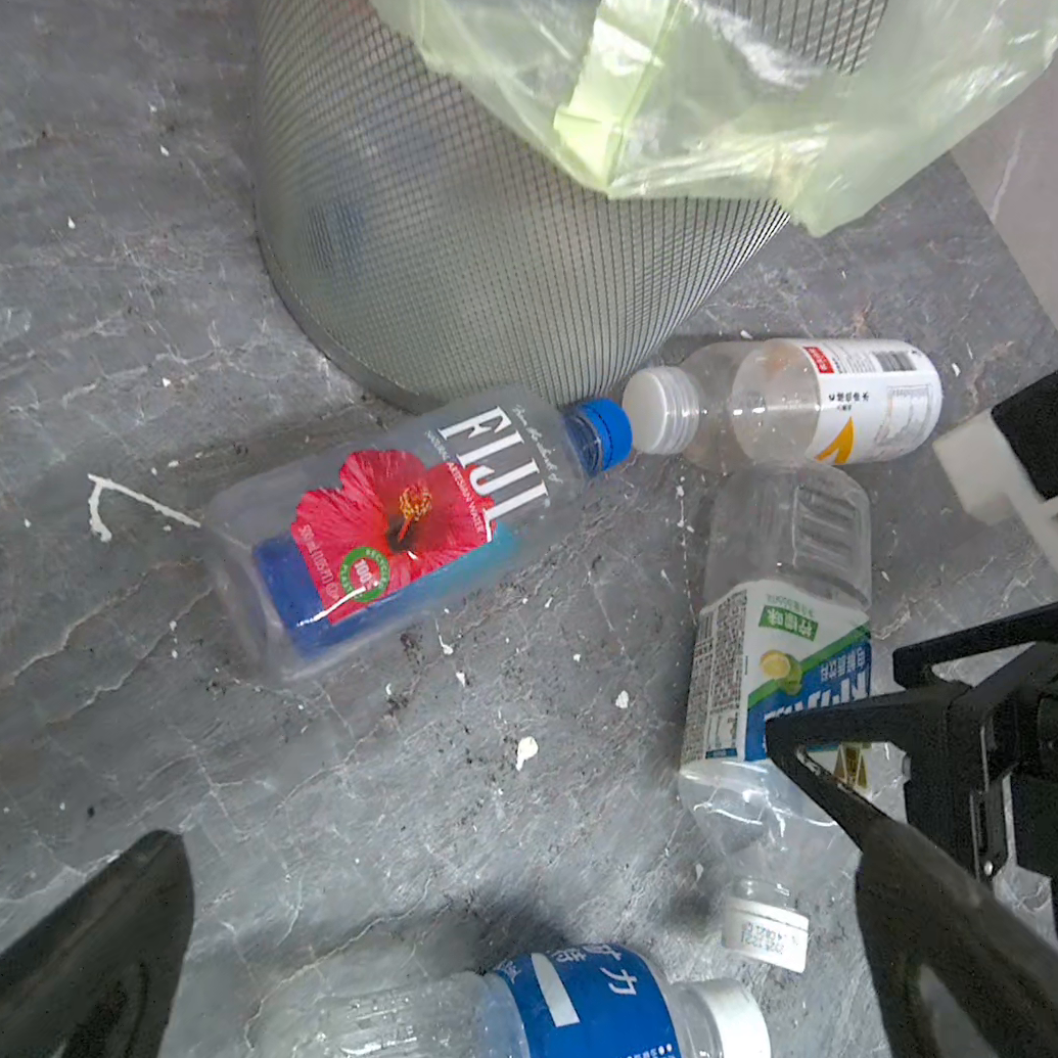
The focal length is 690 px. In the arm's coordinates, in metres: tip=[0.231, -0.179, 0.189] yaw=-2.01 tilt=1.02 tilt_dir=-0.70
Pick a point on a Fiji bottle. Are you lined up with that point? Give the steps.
Fiji bottle: at (399, 534)
Going straight down, the gripper lands at: (330, 886)
Offset right in the image ≈ -0.001 m
Offset up in the image ≈ 0.096 m
Image right, in the arm's axes = (cos(yaw), sin(yaw)) = (cos(-2.01), sin(-2.01)) = (-0.425, -0.905)
Image up, in the arm's axes = (-sin(yaw), cos(yaw)) = (0.905, -0.425)
Move = offset right × image right + offset up × image up = -0.001 × (-0.425, -0.905) + 0.096 × (0.905, -0.425) = (0.087, -0.040) m
New position = tip + move = (0.231, -0.179) + (0.087, -0.040) = (0.318, -0.219) m
Distance to move = √(0.087² + (-0.040)²) = 0.096 m
Lined up (within 0.02 m)? 0.096 ≥ 0.02, so no
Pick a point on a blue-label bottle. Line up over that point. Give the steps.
Blue-label bottle: at (564, 1047)
Going straight down, the gripper lands at: (330, 886)
Offset right in the image ≈ 0.061 m
Offset up in the image ≈ -0.038 m
Image right, in the arm's axes = (cos(yaw), sin(yaw)) = (cos(-2.01), sin(-2.01)) = (-0.425, -0.905)
Image up, in the arm's axes = (-sin(yaw), cos(yaw)) = (0.905, -0.425)
Move = offset right × image right + offset up × image up = 0.061 × (-0.425, -0.905) + (-0.038) × (0.905, -0.425) = (-0.060, -0.039) m
New position = tip + move = (0.231, -0.179) + (-0.060, -0.039) = (0.171, -0.218) m
Distance to move = √((-0.060)² + (-0.039)²) = 0.072 m
Lined up already (within 0.02 m)? 0.072 ≥ 0.02, so no
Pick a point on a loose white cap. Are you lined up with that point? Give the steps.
Loose white cap: at (765, 924)
Going straight down, the gripper lands at: (330, 886)
Offset right in the image ≈ 0.154 m
Offset up in the image ≈ -0.013 m
Image right, in the arm's axes = (cos(yaw), sin(yaw)) = (cos(-2.01), sin(-2.01)) = (-0.425, -0.905)
Image up, in the arm's axes = (-sin(yaw), cos(yaw)) = (0.905, -0.425)
Move = offset right × image right + offset up × image up = 0.154 × (-0.425, -0.905) + (-0.013) × (0.905, -0.425) = (-0.077, -0.134) m
New position = tip + move = (0.231, -0.179) + (-0.077, -0.134) = (0.154, -0.313) m
Distance to move = √((-0.077)² + (-0.134)²) = 0.155 m
Lined up (within 0.02 m)? 0.155 ≥ 0.02, so no
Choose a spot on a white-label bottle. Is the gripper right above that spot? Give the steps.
White-label bottle: at (809, 402)
Going straight down, the gripper lands at: (330, 886)
Offset right in the image ≈ 0.200 m
Offset up in the image ≈ 0.200 m
Image right, in the arm's axes = (cos(yaw), sin(yaw)) = (cos(-2.01), sin(-2.01)) = (-0.425, -0.905)
Image up, in the arm's axes = (-sin(yaw), cos(yaw)) = (0.905, -0.425)
Move = offset right × image right + offset up × image up = 0.200 × (-0.425, -0.905) + 0.200 × (0.905, -0.425) = (0.096, -0.266) m
New position = tip + move = (0.231, -0.179) + (0.096, -0.266) = (0.327, -0.445) m
Distance to move = √(0.096² + (-0.266)²) = 0.283 m
Lined up (within 0.02 m)? 0.283 ≥ 0.02, so no
